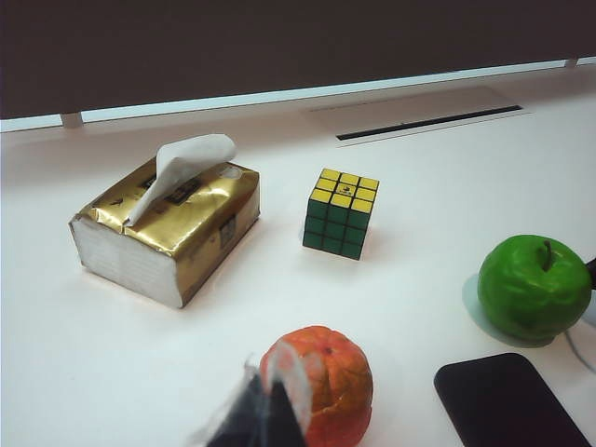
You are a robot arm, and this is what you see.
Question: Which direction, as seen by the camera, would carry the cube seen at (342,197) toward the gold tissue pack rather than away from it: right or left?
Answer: Left

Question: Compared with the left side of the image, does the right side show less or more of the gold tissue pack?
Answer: Less

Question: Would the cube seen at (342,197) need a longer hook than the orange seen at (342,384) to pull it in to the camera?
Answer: Yes

